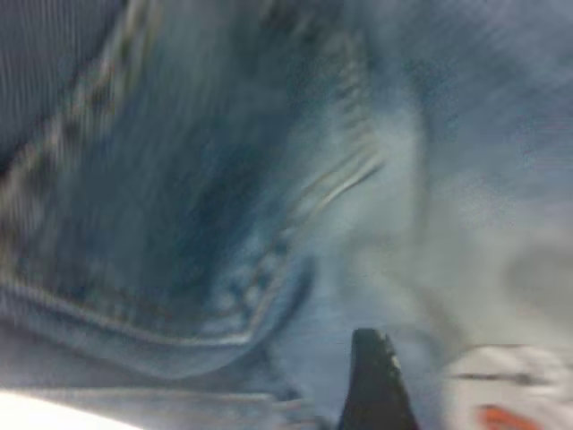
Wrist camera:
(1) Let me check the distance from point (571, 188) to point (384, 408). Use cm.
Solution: 10.9 cm
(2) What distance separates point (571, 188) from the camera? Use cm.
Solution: 16.4 cm
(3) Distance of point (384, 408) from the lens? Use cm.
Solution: 9.0 cm
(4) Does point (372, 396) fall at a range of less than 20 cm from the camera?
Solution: yes
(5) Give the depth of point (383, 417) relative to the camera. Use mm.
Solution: 87 mm
